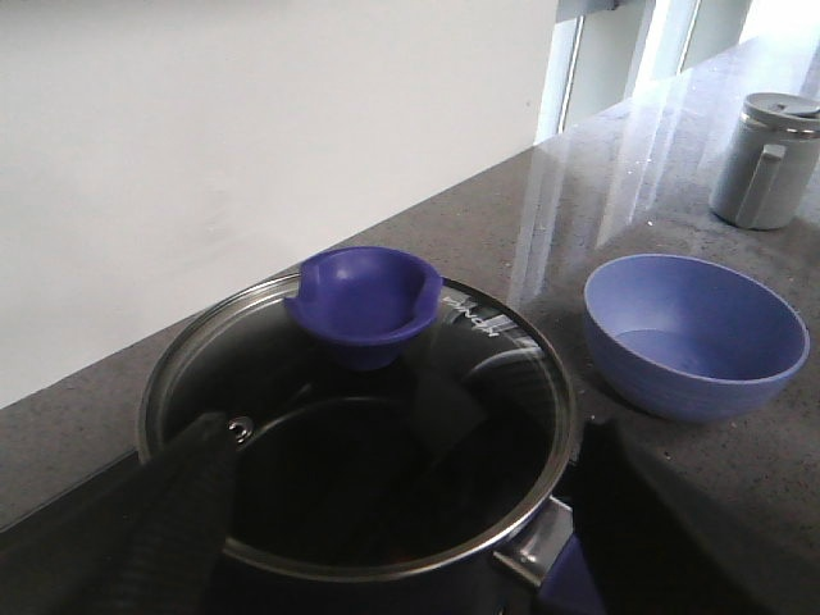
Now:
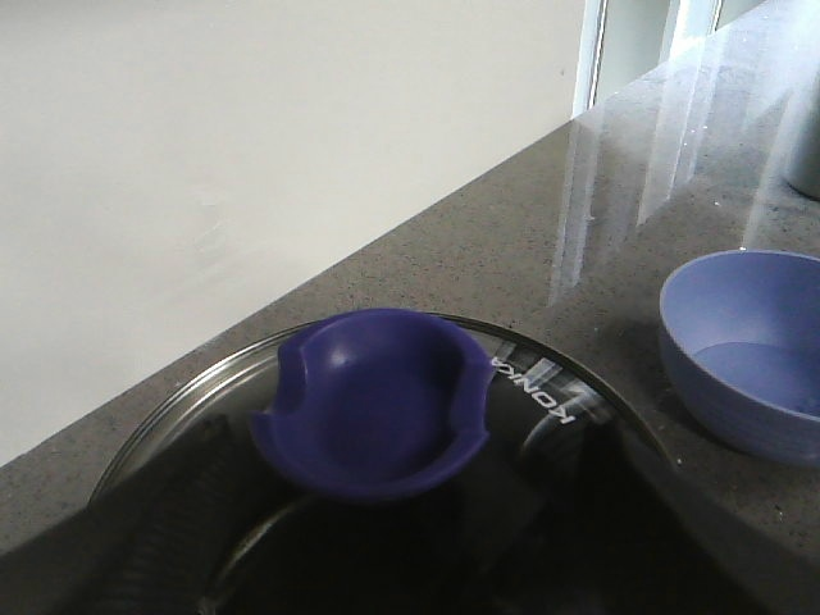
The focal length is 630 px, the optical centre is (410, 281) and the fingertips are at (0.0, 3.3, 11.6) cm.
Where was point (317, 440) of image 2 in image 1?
[327, 316]
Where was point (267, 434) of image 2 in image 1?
[296, 310]
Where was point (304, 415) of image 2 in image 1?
[318, 305]
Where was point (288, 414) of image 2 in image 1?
[308, 303]
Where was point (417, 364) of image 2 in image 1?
[393, 280]
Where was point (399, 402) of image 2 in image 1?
[382, 300]
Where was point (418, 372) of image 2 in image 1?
[394, 285]
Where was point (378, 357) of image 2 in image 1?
[368, 275]
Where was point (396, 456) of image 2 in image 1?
[379, 325]
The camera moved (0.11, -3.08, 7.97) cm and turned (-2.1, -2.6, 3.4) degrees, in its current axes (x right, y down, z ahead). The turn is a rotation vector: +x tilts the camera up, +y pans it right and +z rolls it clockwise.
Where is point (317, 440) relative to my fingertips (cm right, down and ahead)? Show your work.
In image 1: (327, 316)
Lens distortion: small
Without the rotation = (327, 316) rotated by (2.1, 2.6, -3.4) degrees = (358, 297)
Parallax in y = 297 - 440 = -143 px
Pixels from centre = 297 - 281 = 16 px
Depth = (focal length * move down - pixels from centre * move ahead) / parallax = (630 * (-3.08) - 16 * 7.97) / (-143) = (-1940.4 - 127.52) / (-143) = -2067.92 / (-143) = 14.5 cm
Right of the camera = (x - centre x) * depth / focal length = (317 - 410) * 14.5 / 630 = -2.1 cm
Down from the camera = (y - centre y) * depth / focal length = (440 - 281) * 14.5 / 630 = 3.7 cm
Offset = (right, down, depth) - fingertips = (-2.1, 3.7, 14.5) - (0.0, 3.3, 11.6) = (-2.1, 0.4, 2.9) cm
Would closing now pinch that exact spot? no
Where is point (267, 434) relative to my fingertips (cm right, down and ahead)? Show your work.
In image 1: (296, 310)
Lens distortion: small
Without the rotation = (296, 310) rotated by (2.1, 2.6, -3.4) degrees = (327, 293)
Parallax in y = 293 - 434 = -141 px
Pixels from centre = 293 - 281 = 12 px
Depth = (focal length * move down - pixels from centre * move ahead) / parallax = (630 * (-3.08) - 12 * 7.97) / (-141) = (-1940.4 - 95.64) / (-141) = -2036.04 / (-141) = 14.4 cm
Right of the camera = (x - centre x) * depth / focal length = (267 - 410) * 14.4 / 630 = -3.3 cm
Down from the camera = (y - centre y) * depth / focal length = (434 - 281) * 14.4 / 630 = 3.5 cm
Offset = (right, down, depth) - fingertips = (-3.3, 3.5, 14.4) - (0.0, 3.3, 11.6) = (-3.3, 0.2, 2.8) cm
Would closing now pinch that exact spot? no
